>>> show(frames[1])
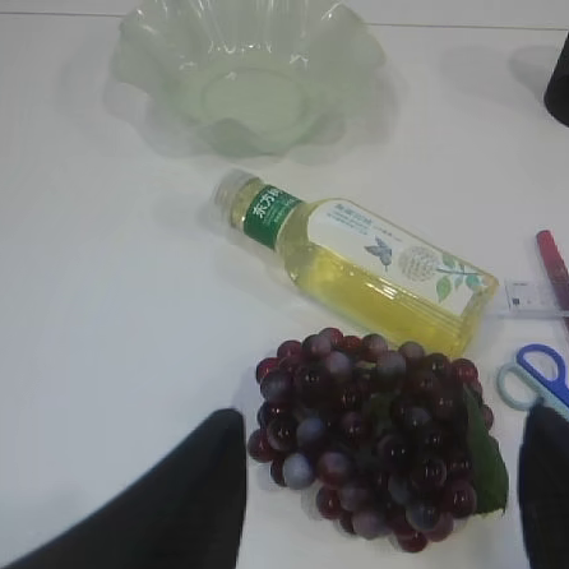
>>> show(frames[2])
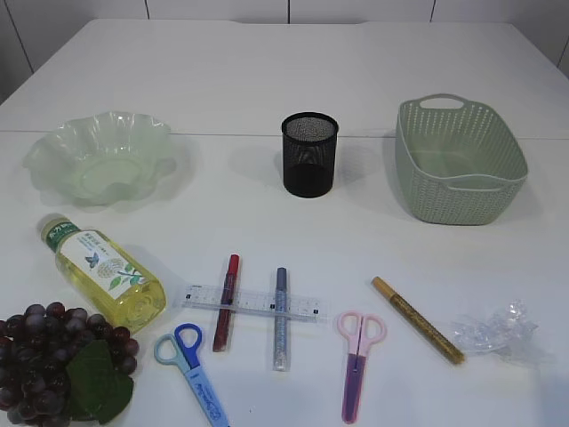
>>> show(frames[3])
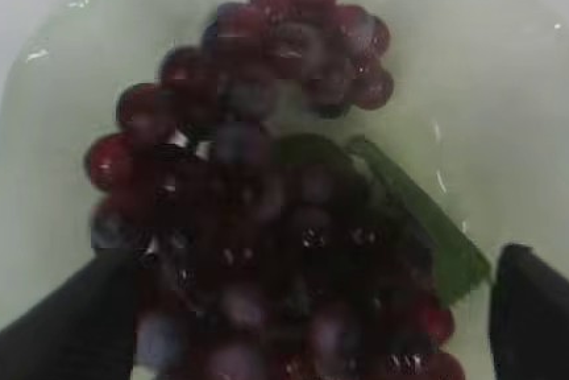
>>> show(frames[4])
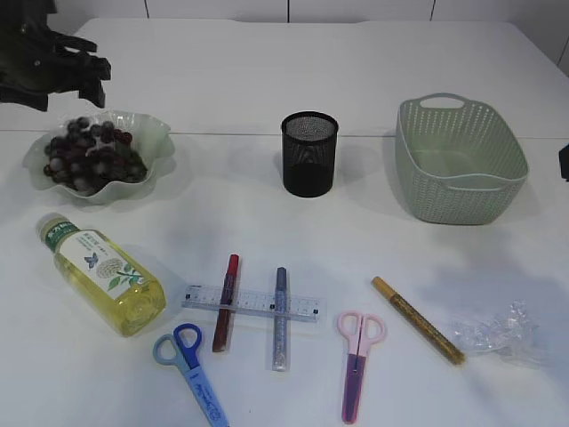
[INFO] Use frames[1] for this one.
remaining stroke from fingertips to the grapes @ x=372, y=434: 19 cm
